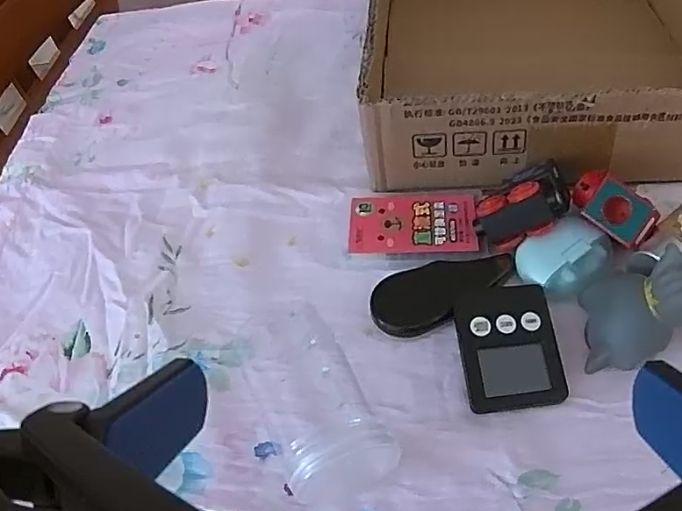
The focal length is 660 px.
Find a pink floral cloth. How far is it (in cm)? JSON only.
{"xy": [148, 184], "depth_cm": 43.1}
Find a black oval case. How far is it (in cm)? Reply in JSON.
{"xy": [420, 298], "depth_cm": 35.7}
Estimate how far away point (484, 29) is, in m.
0.53
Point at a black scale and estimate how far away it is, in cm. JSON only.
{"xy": [513, 348], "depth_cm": 33.4}
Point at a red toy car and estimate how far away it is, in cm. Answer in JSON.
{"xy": [521, 206], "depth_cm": 36.2}
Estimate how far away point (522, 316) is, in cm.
34.3
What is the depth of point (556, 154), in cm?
39.8
